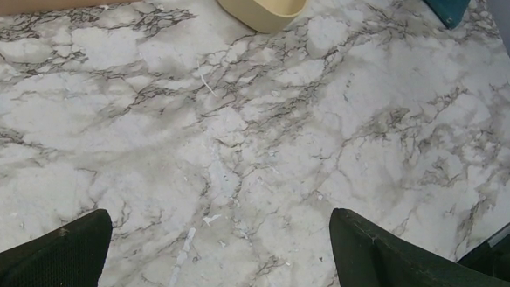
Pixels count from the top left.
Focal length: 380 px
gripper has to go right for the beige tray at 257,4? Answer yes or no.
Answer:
Yes
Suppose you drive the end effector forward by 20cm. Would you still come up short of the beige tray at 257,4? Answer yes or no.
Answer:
Yes
